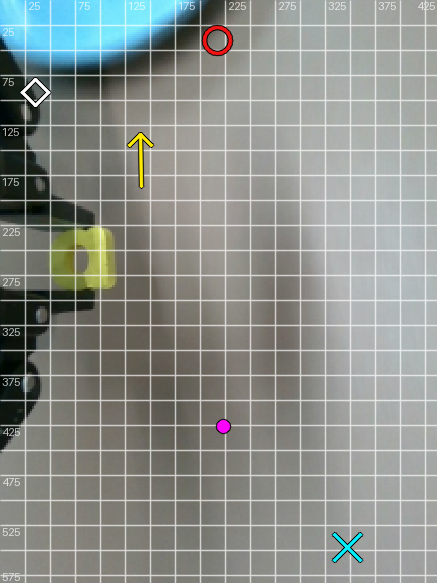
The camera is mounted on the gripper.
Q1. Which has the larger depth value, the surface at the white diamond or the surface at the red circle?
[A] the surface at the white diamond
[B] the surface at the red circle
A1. A

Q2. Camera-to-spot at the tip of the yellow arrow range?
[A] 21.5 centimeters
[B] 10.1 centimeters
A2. A

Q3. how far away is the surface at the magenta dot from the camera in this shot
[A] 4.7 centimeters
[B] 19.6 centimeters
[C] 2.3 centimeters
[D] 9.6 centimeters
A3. B

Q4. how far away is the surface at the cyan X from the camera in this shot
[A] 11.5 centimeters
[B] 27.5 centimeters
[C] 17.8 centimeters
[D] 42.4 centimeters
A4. C

